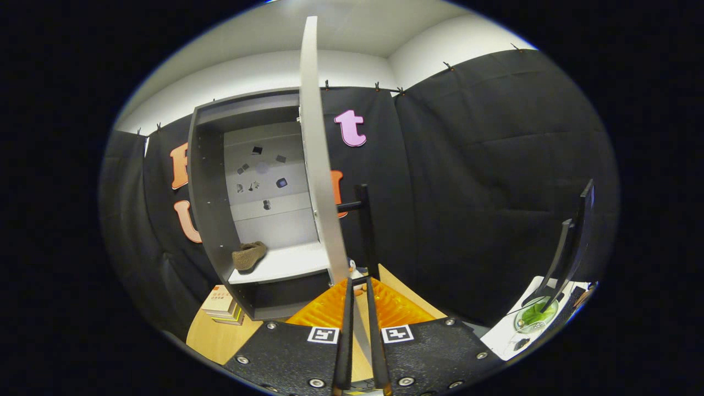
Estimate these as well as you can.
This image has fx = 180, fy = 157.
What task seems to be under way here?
Opening or closing a cabinet door

Which is closer to where the photo was taken from, the spot at pixel 403,95 or the shoe at 248,256?
The shoe at 248,256 is the nearer one.

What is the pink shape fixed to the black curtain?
It is a letter t.

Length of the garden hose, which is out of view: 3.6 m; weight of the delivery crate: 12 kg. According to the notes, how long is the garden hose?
The garden hose is 3.6 m long.

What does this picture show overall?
A fisheye view from a gripper shows an open grey cabinet with a brown shoe-like item inside, in front of black curtains decorated with colourful letters.

Which one is farther, camera-wise: the spot at pixel 254,144 or the cabinet at 206,181?
Probably the spot at pixel 254,144.

